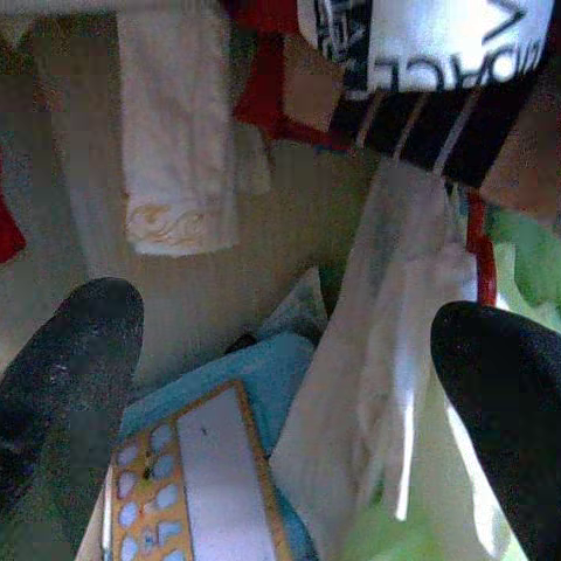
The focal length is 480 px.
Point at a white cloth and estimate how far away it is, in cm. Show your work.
Location: (177, 140)
Endpoints: (122, 131), (231, 126)
Apparent size = sqrt((231 - 122)**2 + (131 - 126)**2) = 109 px
Real size ~ 7.5 cm
Distance = focal length * real size / apparent size = 480 * 7.5 / 109 = 33.0 cm
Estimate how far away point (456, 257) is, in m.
0.221
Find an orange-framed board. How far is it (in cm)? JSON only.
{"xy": [200, 479], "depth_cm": 54.7}
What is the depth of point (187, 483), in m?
0.551
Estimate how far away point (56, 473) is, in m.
0.060
